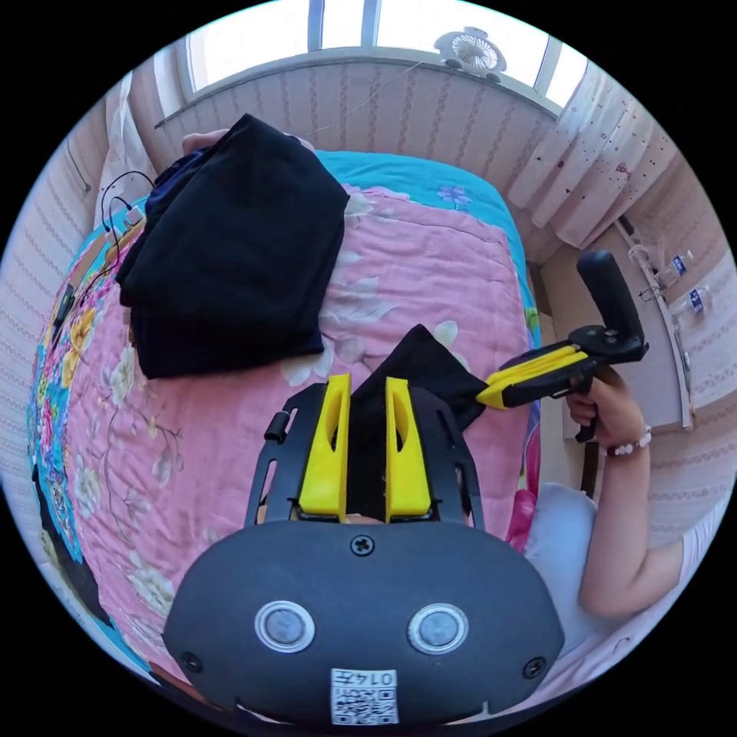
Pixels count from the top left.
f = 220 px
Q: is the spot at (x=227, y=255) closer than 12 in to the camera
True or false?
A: True.
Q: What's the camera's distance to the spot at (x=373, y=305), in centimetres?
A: Approx. 21.5 cm.
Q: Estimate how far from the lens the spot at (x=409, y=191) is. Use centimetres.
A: Approx. 28.5 cm.
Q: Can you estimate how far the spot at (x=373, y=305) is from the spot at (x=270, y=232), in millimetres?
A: Approx. 127 mm.
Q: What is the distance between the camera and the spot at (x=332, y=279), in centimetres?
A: Approx. 22.2 cm.
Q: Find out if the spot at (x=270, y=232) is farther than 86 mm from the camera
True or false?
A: True.
